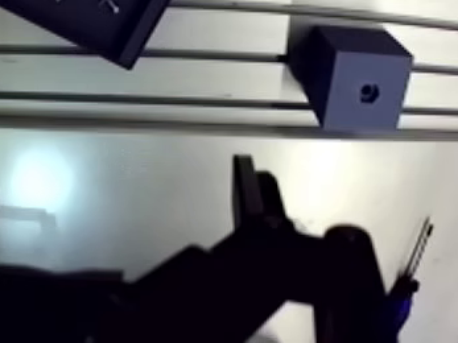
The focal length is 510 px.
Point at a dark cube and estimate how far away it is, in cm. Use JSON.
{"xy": [349, 61], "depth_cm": 41.2}
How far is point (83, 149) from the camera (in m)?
0.512
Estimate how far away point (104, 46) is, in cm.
46.0
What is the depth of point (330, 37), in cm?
43.9
